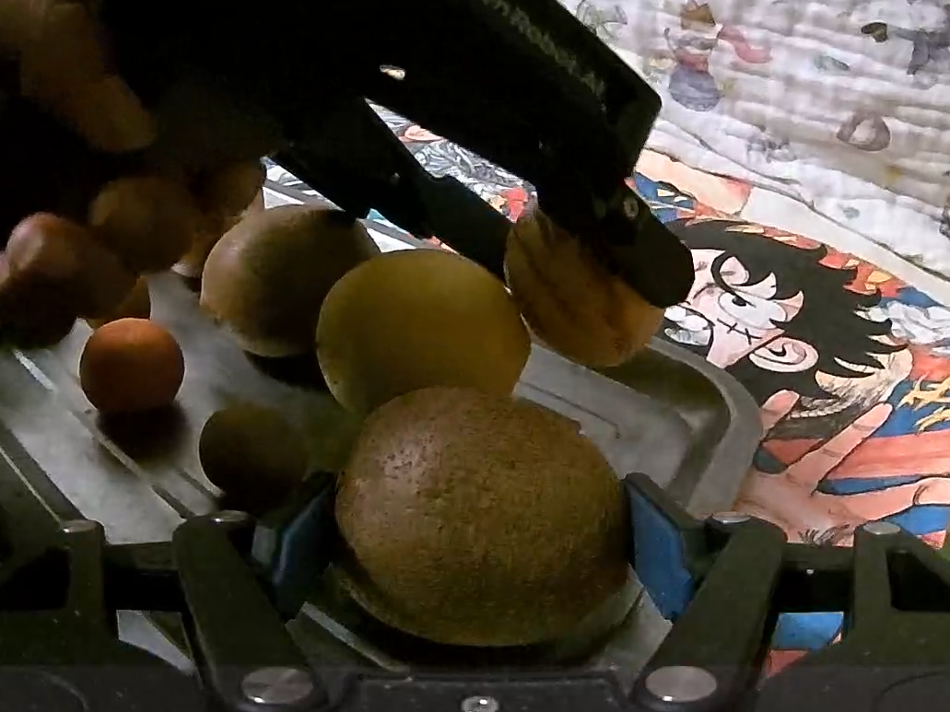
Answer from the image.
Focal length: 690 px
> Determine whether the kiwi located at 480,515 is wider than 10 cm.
no
